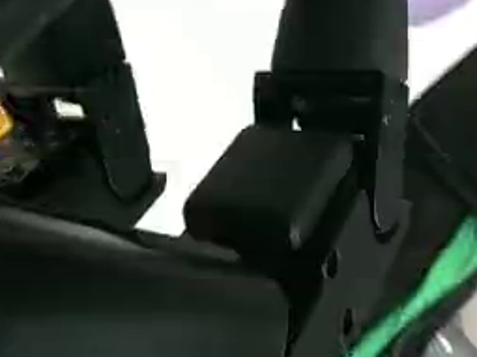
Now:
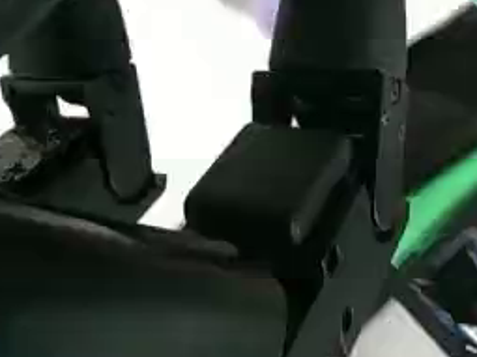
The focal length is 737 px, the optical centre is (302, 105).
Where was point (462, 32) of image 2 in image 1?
out of view
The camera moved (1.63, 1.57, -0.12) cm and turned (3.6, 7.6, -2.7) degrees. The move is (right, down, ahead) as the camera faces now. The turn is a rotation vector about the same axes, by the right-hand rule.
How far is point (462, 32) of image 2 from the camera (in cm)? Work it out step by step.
In image 1: out of view, so can't triangulate
Estimated depth ≈ 103.6 cm
